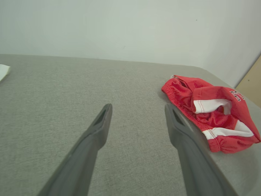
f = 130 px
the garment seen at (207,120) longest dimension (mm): 189
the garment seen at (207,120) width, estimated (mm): 107
